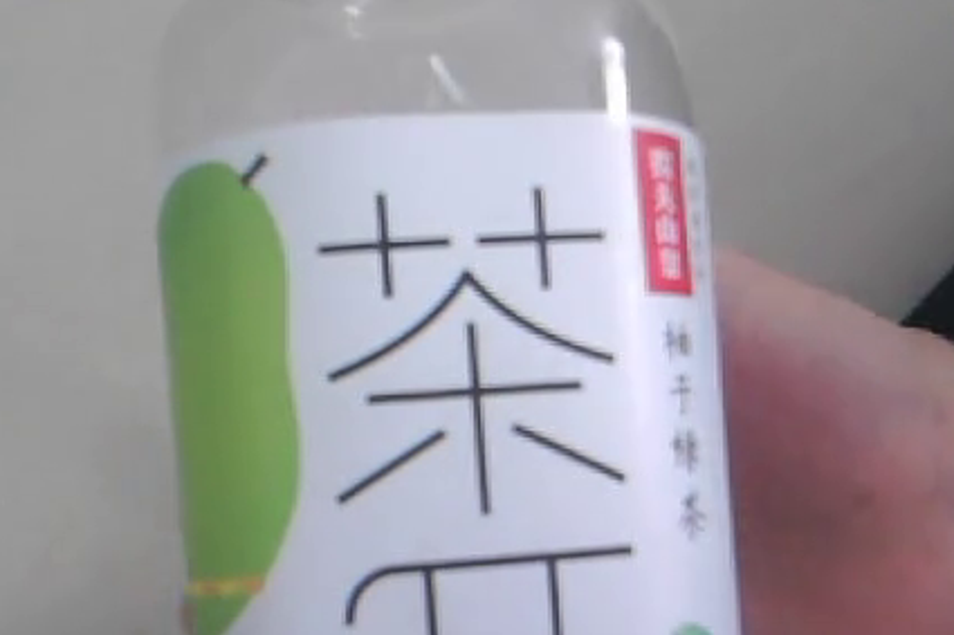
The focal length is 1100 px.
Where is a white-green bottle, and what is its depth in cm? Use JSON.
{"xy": [438, 283], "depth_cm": 10.5}
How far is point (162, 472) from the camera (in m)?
0.31
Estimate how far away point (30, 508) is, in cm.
31.2
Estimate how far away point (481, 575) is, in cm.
10.3
